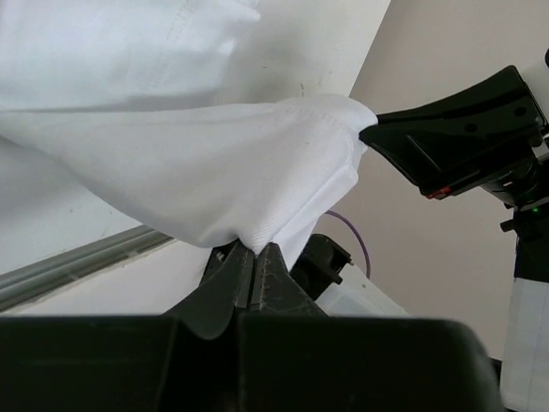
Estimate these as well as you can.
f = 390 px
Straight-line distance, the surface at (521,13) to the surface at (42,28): 0.72 meters.
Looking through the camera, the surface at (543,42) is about 0.63 meters away.
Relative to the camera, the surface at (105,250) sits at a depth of 0.32 meters.
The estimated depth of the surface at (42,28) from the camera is 0.19 meters.
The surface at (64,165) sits 0.18 meters from the camera.
